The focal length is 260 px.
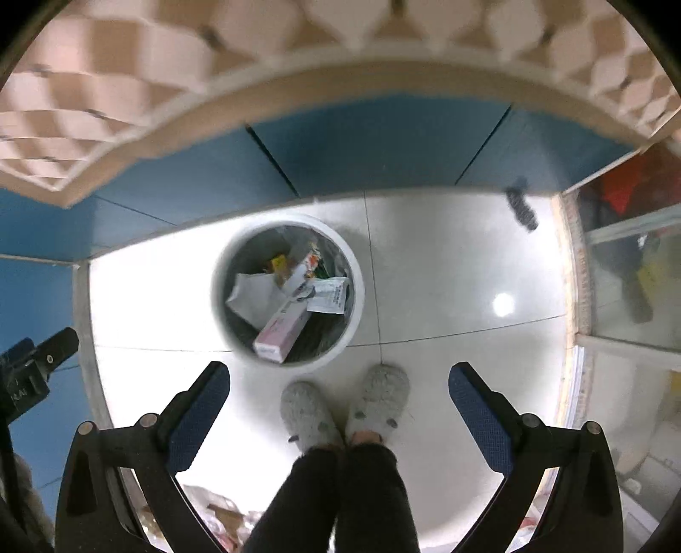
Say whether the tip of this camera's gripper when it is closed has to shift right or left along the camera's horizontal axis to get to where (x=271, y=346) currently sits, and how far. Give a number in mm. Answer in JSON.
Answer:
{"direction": "left", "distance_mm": 95}

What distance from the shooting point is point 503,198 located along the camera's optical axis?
1.797 feet

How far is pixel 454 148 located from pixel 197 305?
0.69 meters

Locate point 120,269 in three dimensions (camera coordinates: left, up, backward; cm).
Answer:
(75.1, 6.8, -66.8)

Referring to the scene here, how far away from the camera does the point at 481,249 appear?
1.835 ft

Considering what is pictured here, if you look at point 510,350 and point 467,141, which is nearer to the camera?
point 467,141

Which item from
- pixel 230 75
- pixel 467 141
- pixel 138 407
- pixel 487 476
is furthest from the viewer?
pixel 138 407

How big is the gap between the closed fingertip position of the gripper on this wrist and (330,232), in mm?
238

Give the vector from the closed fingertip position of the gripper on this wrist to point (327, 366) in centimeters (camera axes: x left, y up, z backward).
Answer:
(3.0, -14.4, -47.0)

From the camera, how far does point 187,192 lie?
0.39 m

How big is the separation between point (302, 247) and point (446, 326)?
37.2 cm

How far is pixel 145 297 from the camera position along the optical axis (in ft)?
2.16

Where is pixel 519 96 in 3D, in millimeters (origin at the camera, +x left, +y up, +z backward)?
(-173, 185, -155)

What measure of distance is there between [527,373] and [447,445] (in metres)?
0.29

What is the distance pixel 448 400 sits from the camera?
56.5cm

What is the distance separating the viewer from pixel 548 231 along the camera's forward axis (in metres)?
0.54

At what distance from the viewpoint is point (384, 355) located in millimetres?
586

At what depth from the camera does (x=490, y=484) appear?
54.0 centimetres

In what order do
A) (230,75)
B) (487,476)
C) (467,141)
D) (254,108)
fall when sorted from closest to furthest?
(230,75), (254,108), (467,141), (487,476)

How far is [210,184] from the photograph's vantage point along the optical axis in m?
0.38

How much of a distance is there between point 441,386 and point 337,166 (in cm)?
52.8

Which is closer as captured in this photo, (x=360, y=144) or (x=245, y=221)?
(x=360, y=144)

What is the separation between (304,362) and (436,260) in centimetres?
38.1

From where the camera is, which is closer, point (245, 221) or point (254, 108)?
point (254, 108)

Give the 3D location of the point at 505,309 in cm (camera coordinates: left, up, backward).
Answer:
(-40.8, -4.9, -55.4)

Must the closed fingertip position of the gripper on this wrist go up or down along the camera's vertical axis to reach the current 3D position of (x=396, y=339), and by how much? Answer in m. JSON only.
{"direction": "down", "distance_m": 0.078}

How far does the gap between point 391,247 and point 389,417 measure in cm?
38.5
